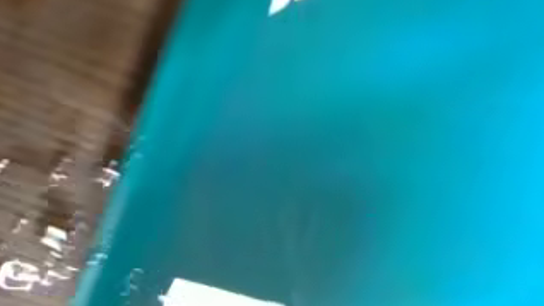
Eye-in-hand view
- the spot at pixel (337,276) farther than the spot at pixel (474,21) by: 2.3 cm.
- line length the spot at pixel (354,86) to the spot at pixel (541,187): 6.0 cm.
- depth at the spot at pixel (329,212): 14.6 cm.
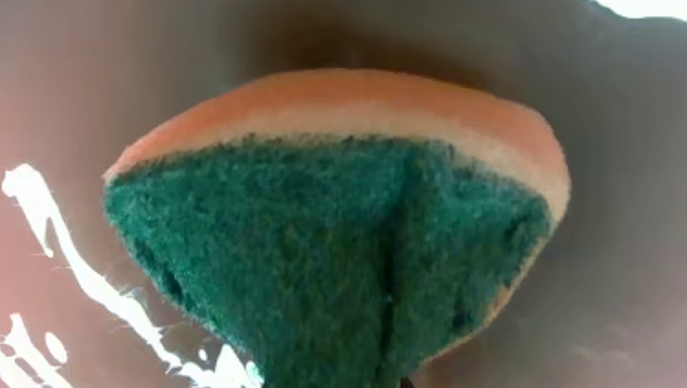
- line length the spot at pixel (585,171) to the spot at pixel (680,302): 2.8 cm.
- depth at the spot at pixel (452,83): 8.5 cm.
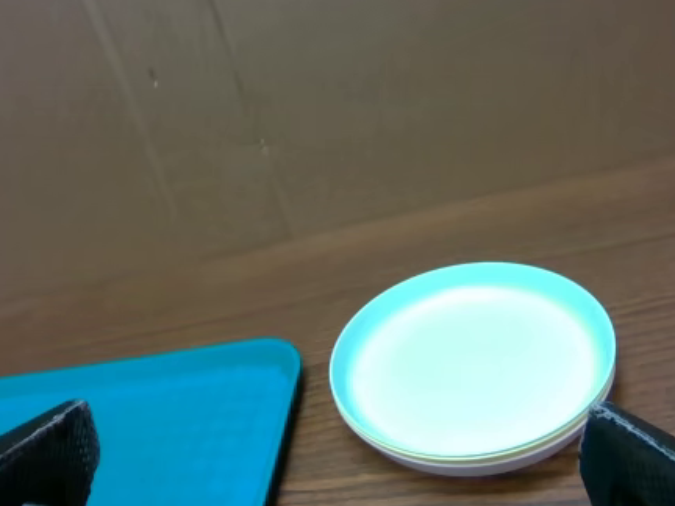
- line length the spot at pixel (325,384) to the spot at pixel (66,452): 30.9 cm.
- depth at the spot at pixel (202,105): 59.8 cm.
